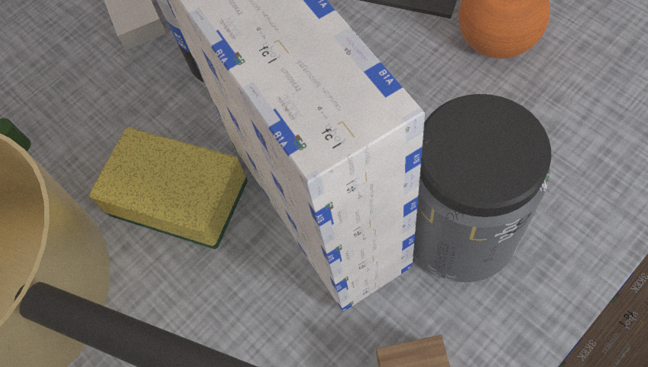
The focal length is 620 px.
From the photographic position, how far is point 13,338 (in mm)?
359

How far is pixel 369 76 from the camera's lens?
267mm

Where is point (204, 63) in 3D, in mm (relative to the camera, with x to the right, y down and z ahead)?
(-67, -67, 347)

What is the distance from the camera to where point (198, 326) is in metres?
0.430

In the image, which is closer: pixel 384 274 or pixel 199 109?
pixel 384 274

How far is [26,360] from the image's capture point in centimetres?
38.3

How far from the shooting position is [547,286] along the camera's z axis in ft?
1.372

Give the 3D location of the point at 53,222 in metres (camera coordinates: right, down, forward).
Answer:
(-0.163, 0.023, 0.375)

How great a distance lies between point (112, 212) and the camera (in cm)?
46.1

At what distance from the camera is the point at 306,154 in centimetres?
25.3

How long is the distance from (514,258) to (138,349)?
0.834ft

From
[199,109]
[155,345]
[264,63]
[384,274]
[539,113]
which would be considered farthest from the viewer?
[199,109]

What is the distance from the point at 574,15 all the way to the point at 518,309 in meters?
0.256

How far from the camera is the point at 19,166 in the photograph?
443 mm

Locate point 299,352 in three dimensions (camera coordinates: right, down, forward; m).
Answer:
(-0.016, 0.113, 0.415)

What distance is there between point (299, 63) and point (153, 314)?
0.244 metres

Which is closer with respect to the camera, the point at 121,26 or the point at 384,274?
the point at 384,274

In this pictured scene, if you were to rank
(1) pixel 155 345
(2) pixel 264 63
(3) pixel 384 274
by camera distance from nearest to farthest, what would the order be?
(2) pixel 264 63, (1) pixel 155 345, (3) pixel 384 274

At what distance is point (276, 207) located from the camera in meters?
0.446

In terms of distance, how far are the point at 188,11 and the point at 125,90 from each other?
25.5 cm

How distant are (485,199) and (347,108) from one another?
100 mm

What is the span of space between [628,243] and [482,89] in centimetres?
15.6

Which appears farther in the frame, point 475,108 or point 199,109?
point 199,109
